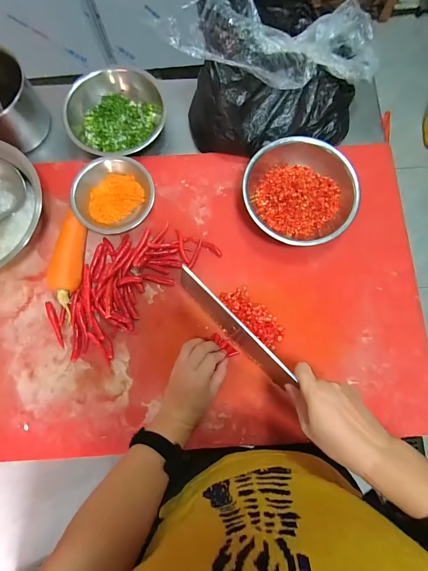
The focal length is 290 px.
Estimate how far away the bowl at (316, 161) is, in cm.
49.8
